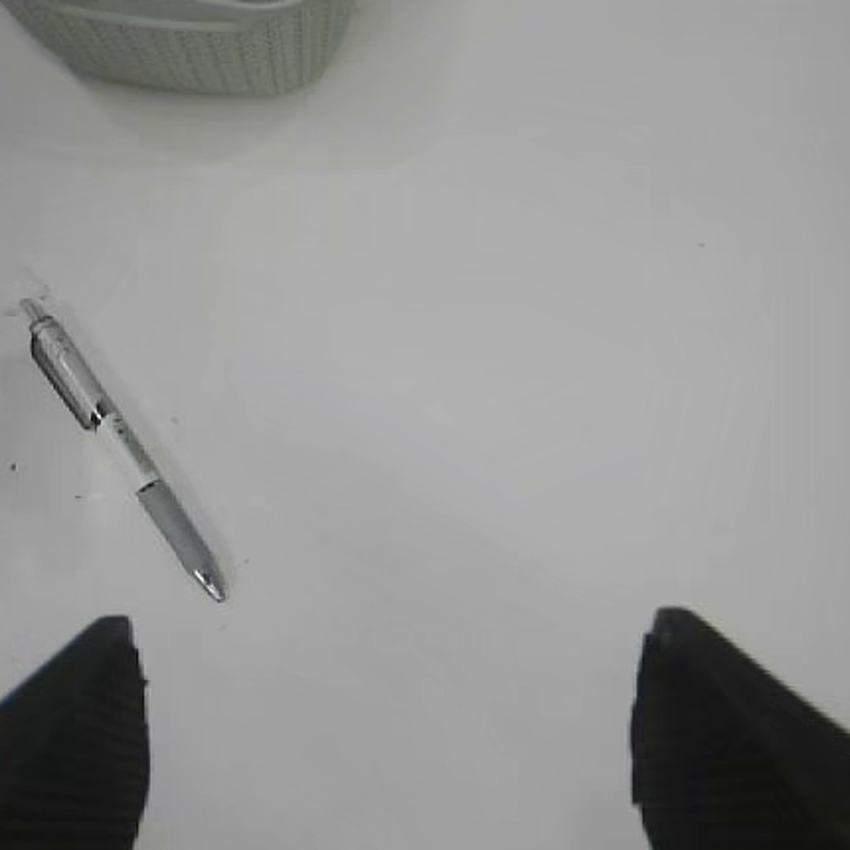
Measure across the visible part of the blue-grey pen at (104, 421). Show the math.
Actual size: about 14.7 cm
Opposite edges: (22, 306), (224, 589)
Size in the image = sqrt((224 - 22)^2 + (589 - 306)^2) = 348 px
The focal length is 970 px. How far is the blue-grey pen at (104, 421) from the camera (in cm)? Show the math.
Depth = focal length * actual size / size in the image = 970 * 14.7 / 348 = 41.0 cm
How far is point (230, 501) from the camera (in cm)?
40.4
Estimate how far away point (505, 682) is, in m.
0.397
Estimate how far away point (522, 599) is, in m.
0.401
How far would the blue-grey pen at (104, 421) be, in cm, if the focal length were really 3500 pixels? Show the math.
Depth = focal length * actual size / size in the image = 3500 * 14.7 / 348 = 147.8 cm
